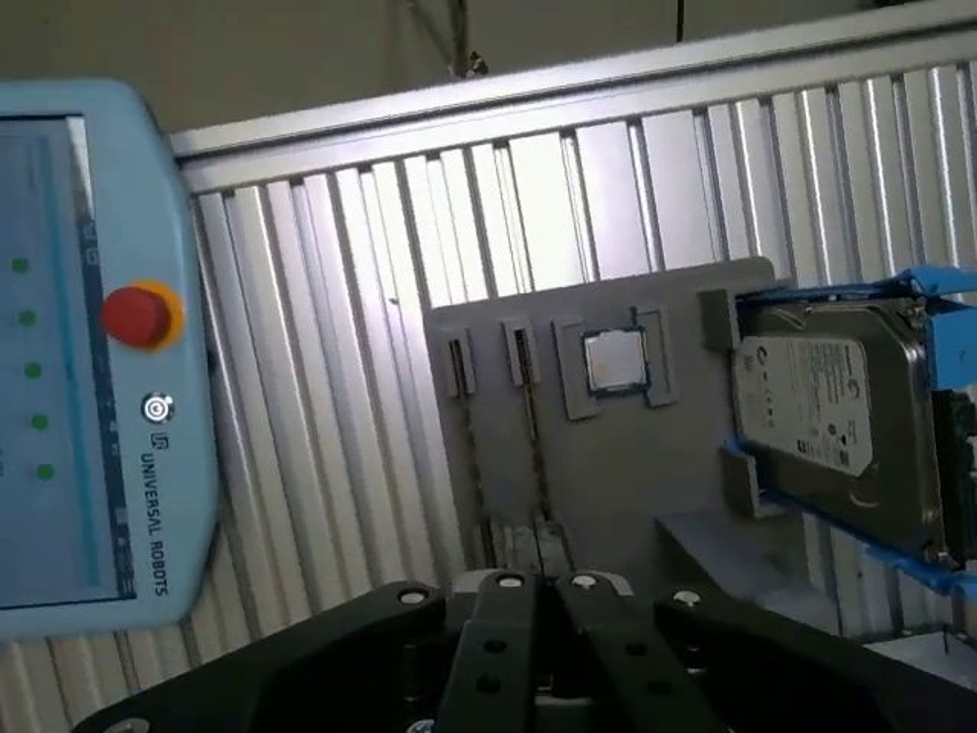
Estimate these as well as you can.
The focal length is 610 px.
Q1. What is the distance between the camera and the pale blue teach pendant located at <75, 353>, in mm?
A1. The distance from the camera to the pale blue teach pendant located at <75, 353> is 317 millimeters.

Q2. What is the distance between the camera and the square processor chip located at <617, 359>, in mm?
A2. The distance from the camera to the square processor chip located at <617, 359> is 341 millimeters.

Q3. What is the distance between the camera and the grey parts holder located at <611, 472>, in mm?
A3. The distance from the camera to the grey parts holder located at <611, 472> is 357 millimeters.

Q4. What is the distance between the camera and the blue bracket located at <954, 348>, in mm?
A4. The distance from the camera to the blue bracket located at <954, 348> is 202 millimeters.

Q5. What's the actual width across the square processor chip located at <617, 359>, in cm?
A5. Edge to edge, the square processor chip located at <617, 359> spans 3.3 centimeters.

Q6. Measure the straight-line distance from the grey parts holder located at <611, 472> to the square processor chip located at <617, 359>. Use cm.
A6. The estimated distance from the square processor chip located at <617, 359> to the grey parts holder located at <611, 472> is 6.8 centimeters.

